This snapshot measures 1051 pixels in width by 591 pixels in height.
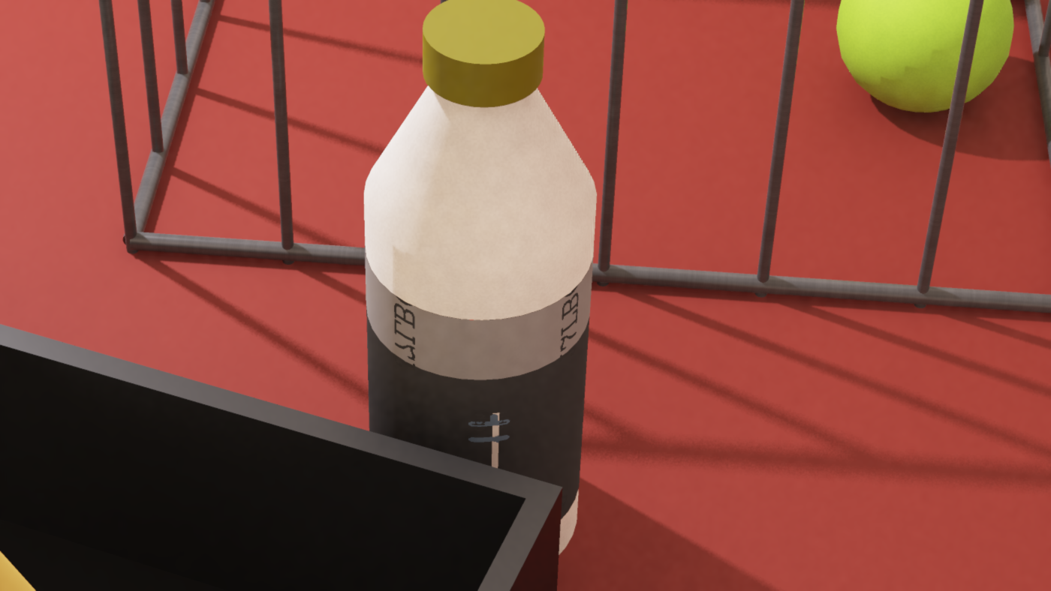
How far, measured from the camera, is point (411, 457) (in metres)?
0.592

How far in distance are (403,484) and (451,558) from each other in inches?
1.03

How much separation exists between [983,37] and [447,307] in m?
0.291

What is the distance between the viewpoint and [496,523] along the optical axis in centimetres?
59.2

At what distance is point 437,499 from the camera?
594mm

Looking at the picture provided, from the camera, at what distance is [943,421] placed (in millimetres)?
715

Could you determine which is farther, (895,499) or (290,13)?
(290,13)

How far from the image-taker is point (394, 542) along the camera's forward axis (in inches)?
24.07

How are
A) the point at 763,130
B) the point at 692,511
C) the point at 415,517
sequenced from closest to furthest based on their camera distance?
the point at 415,517, the point at 692,511, the point at 763,130

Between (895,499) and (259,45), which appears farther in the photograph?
(259,45)

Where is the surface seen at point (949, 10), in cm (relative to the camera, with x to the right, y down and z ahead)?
(14.6, -9.8, 79.6)

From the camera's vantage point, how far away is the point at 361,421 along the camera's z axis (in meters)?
0.708

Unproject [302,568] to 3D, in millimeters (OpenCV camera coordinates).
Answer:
(-61, 75, 632)

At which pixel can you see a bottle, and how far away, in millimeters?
(482, 258), 579 millimeters

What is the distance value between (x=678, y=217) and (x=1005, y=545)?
0.173m

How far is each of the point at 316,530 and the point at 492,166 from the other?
0.116 metres

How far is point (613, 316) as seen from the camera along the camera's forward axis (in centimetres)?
74.7

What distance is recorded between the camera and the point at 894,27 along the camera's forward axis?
2.622 feet
